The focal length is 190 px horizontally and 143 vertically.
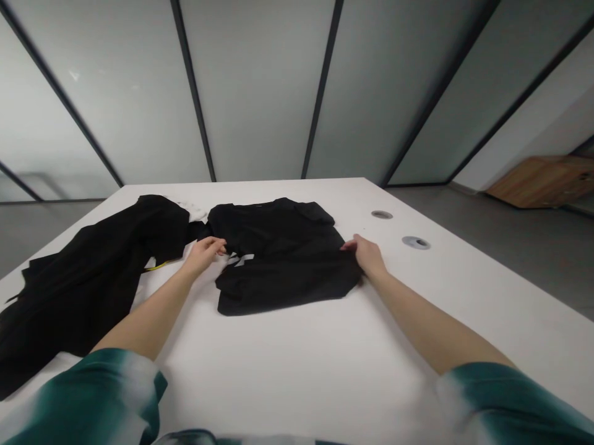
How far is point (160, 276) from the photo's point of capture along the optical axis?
408 millimetres

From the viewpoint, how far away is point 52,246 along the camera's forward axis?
42.2 centimetres

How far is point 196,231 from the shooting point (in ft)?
1.756

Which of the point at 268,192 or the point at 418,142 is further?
the point at 418,142

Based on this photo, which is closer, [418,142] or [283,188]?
[283,188]

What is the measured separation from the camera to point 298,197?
797 millimetres

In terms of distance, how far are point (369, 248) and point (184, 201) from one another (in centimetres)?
67.5

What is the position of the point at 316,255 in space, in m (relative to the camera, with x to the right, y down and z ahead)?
(0.043, 0.108, 0.494)

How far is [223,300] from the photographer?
0.350 metres

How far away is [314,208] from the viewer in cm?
73.0

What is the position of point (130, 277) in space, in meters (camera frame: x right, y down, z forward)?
(-0.352, 0.157, 0.343)

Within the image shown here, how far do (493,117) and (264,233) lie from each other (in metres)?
3.143

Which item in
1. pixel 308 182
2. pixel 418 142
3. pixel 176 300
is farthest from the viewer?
pixel 418 142

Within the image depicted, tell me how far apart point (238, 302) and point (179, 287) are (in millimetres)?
121

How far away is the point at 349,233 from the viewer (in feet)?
2.096

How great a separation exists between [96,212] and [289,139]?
5.862ft

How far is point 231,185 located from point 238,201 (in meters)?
0.228

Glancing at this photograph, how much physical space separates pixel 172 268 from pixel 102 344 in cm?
23.1

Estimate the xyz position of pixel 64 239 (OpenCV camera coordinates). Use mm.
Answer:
(-709, 68, 452)

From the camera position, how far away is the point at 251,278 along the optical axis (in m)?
0.371

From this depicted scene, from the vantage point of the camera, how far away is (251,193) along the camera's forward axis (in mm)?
821

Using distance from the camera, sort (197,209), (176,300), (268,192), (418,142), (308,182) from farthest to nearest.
(418,142) > (308,182) > (268,192) > (197,209) > (176,300)

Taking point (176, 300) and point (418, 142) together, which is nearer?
point (176, 300)
